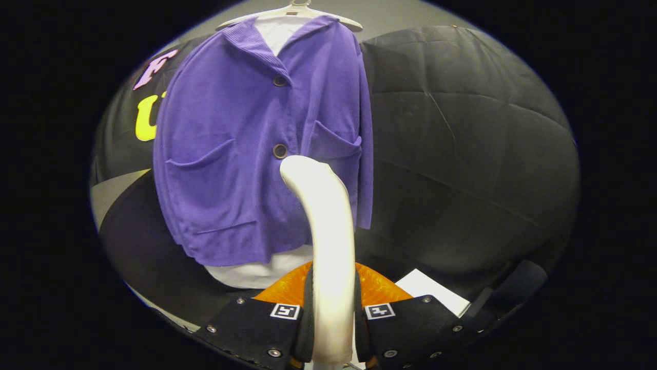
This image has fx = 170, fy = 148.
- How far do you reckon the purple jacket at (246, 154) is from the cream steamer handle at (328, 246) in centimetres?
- Around 18.1 cm
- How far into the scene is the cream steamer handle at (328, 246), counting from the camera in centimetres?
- Around 11.4 cm
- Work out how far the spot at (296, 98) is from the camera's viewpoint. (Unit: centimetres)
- Around 20.3 cm
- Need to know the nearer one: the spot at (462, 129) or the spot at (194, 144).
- The spot at (194, 144)
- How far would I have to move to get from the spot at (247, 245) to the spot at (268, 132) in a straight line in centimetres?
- Around 20.3 cm
